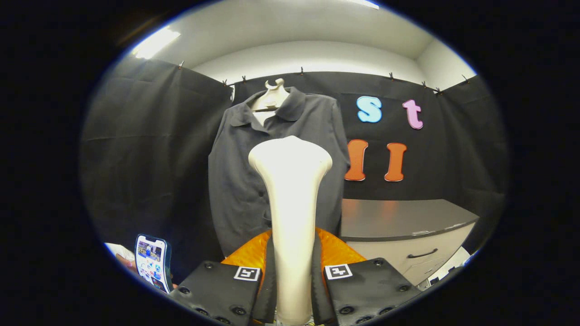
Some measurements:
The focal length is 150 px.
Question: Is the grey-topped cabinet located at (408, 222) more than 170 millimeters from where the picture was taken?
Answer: Yep

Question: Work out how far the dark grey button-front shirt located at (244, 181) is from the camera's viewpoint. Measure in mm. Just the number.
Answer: 452

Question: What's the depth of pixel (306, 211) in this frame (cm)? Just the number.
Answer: 12

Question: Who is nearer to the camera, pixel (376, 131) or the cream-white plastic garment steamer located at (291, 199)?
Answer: cream-white plastic garment steamer located at (291, 199)

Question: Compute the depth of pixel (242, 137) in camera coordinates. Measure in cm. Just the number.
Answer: 46

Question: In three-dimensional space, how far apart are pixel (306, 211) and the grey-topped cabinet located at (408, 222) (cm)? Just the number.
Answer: 55

